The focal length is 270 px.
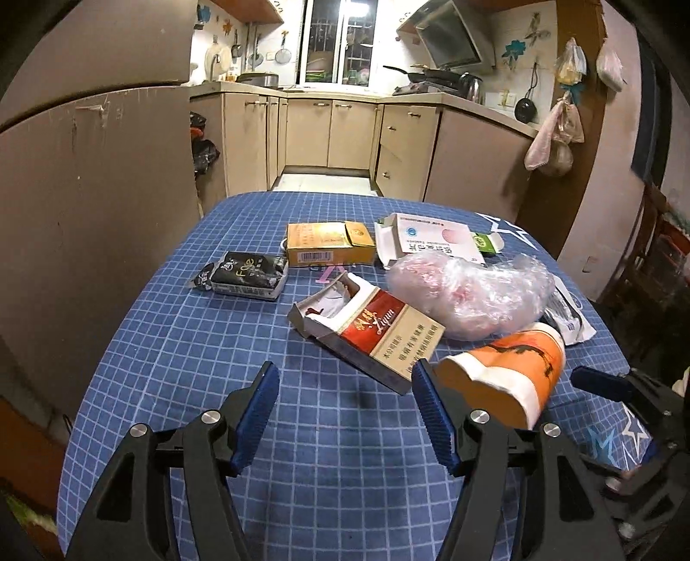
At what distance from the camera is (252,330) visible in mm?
200

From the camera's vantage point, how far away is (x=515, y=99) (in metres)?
0.891

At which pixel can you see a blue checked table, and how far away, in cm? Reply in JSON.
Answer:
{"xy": [181, 327], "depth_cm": 19.3}

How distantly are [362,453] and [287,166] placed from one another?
2552 millimetres

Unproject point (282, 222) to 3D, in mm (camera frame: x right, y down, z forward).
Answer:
(-83, -96, 346)

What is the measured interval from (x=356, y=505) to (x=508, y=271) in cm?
20.2

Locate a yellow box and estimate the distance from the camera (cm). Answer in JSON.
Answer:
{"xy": [327, 248], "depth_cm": 26.1}

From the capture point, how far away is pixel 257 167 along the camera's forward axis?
1.311 metres

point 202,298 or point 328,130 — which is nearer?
point 202,298

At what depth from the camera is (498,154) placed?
0.850 m

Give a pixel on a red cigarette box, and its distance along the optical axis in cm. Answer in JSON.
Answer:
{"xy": [370, 332], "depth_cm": 17.3}

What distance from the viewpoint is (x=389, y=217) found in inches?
11.50

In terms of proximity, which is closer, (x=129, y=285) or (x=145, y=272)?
(x=129, y=285)

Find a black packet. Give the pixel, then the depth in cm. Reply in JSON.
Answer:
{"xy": [245, 276], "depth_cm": 22.2}

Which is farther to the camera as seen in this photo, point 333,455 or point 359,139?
point 359,139

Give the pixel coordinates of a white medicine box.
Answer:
(431, 243)

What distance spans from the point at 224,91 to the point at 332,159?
165.8 centimetres

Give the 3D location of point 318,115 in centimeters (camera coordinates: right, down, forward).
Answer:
(-22.0, -156.4, 195.4)

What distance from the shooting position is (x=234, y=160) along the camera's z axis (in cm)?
95.5

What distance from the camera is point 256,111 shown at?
1.018 m

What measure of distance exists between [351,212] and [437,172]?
74.7cm

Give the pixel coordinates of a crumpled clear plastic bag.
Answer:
[470, 293]

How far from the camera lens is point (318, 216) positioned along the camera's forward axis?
366mm
